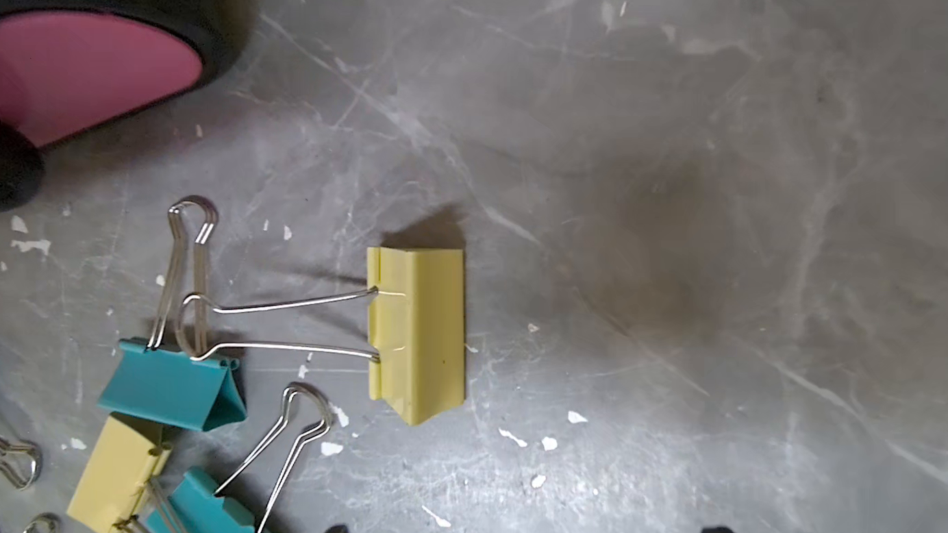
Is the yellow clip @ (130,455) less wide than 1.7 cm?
No.

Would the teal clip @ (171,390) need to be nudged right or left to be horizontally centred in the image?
Right.

